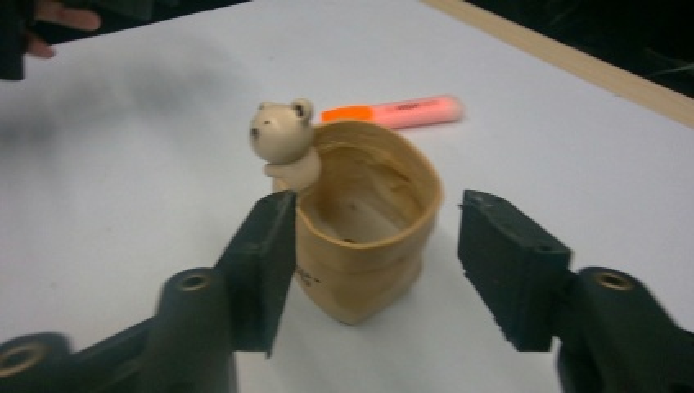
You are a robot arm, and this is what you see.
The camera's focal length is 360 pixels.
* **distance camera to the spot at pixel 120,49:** 0.384 m
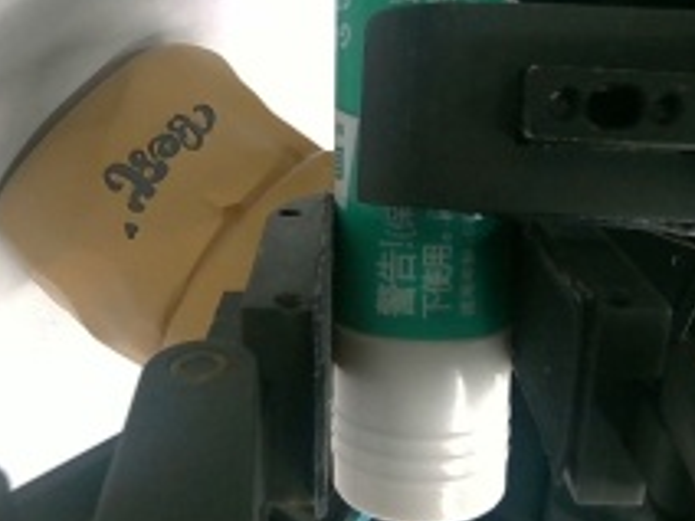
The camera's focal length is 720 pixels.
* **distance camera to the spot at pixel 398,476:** 0.094 m
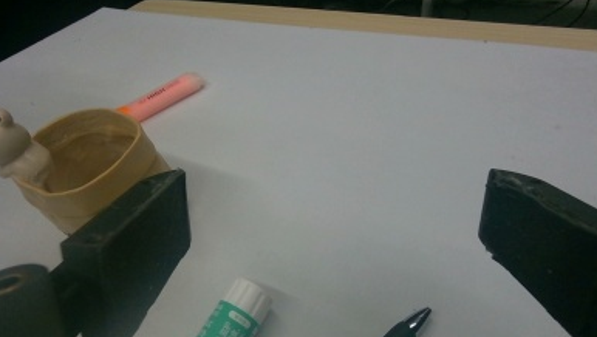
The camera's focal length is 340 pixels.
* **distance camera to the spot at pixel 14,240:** 0.251 m
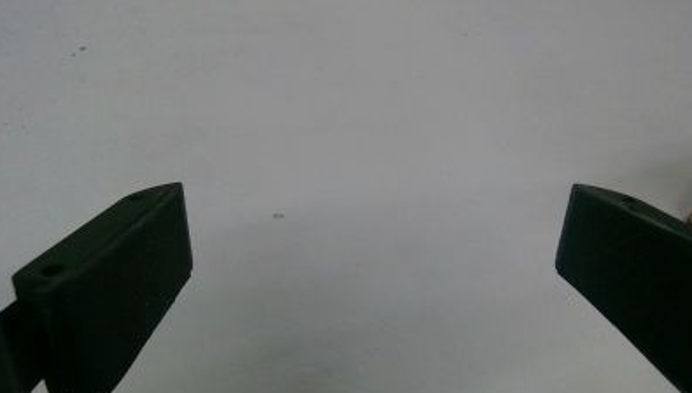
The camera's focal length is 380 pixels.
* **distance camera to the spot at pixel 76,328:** 0.057 m
